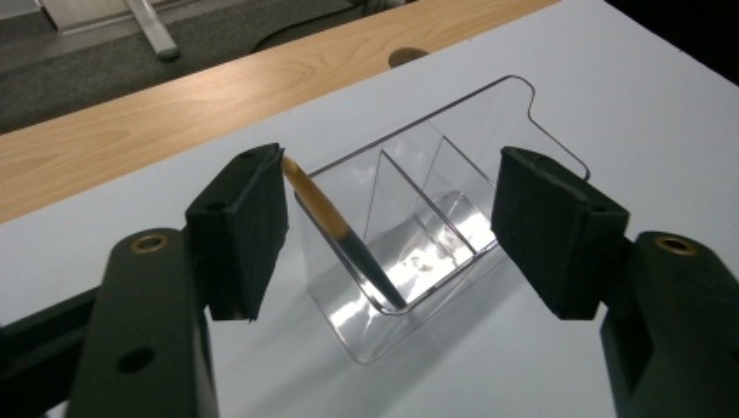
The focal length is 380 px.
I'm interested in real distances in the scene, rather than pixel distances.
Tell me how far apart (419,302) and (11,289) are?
0.231 metres

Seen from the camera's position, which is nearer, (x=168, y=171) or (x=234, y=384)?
(x=234, y=384)

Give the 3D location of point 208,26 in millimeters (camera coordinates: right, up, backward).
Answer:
(-579, 655, -1349)

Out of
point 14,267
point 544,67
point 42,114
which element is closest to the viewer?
point 14,267

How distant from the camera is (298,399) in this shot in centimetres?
19.3

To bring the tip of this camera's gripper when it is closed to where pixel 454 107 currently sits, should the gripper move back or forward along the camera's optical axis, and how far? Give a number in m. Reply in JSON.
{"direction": "forward", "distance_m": 0.065}

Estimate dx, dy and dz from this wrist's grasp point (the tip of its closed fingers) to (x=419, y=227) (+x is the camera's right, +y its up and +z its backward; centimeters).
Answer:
(1.8, -1.3, -6.7)

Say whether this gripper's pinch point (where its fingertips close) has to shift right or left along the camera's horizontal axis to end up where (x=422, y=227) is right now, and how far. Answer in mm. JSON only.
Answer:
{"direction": "right", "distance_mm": 19}

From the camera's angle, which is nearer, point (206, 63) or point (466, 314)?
point (466, 314)

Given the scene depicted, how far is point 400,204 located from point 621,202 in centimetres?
20.4

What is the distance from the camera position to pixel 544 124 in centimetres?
31.7

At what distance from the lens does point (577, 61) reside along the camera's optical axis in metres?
0.365

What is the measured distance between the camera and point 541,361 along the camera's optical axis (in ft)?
0.704

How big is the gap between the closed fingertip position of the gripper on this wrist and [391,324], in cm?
4.8

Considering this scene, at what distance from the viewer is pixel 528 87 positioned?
18.3cm

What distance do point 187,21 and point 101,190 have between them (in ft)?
4.519

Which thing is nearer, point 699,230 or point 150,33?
point 699,230

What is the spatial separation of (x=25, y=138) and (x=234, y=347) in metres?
0.242

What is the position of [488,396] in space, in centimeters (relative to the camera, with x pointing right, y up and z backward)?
(6.4, -10.1, -20.2)

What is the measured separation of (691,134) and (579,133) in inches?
4.10

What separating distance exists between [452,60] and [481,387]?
0.277 meters

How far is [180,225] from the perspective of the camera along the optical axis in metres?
0.237

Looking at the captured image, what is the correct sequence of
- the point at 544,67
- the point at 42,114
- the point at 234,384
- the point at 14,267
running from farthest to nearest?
1. the point at 42,114
2. the point at 544,67
3. the point at 14,267
4. the point at 234,384

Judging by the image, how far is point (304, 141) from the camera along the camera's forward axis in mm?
283

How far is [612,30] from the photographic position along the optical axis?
39.6 cm

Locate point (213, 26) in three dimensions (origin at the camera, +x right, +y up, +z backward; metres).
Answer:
(-0.562, 0.656, -1.352)

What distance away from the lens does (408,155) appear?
0.178m
